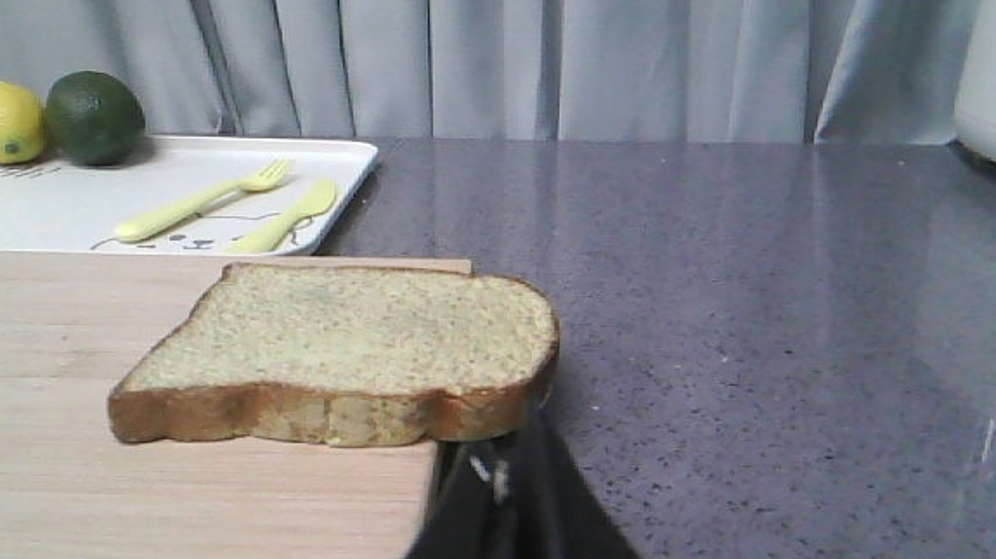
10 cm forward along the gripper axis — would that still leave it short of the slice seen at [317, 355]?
Yep.

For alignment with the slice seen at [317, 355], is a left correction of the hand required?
Yep.

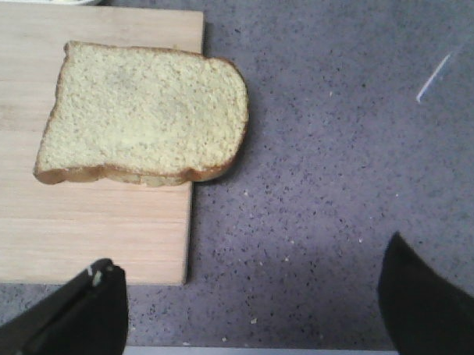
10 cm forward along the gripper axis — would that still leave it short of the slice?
Yep.

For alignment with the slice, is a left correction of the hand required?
Yep.

